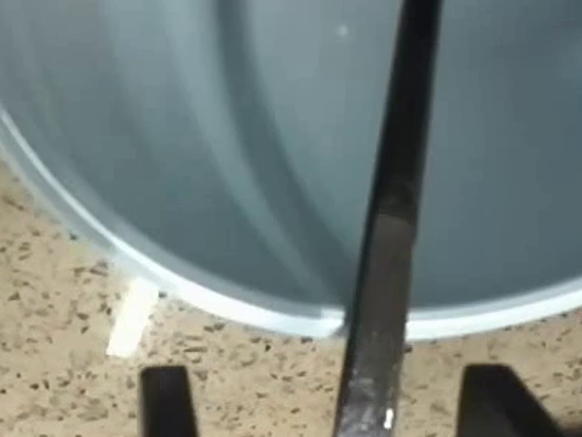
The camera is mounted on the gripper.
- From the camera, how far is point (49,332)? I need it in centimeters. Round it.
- 29 cm
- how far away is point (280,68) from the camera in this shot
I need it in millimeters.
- 239 mm
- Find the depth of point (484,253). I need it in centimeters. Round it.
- 22 cm
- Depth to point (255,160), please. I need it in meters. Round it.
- 0.23 m
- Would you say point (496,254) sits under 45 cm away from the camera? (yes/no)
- yes
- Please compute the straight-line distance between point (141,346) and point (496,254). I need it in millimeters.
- 115 mm
